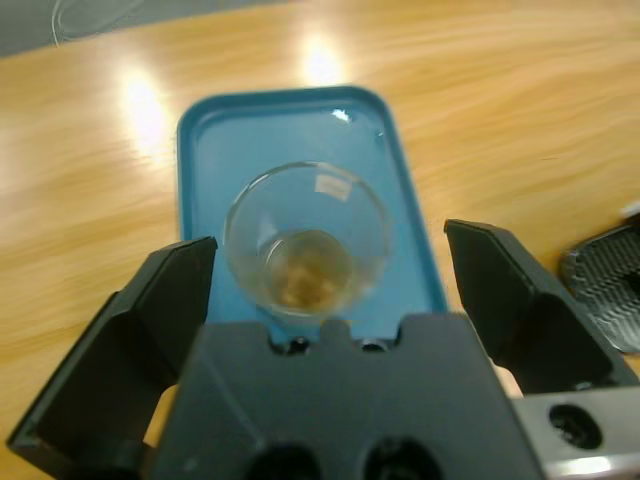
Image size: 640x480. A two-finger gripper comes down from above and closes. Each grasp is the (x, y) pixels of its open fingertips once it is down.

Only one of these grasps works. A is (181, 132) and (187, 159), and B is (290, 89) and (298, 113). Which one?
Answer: B

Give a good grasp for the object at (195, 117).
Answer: [[264, 86], [272, 120]]

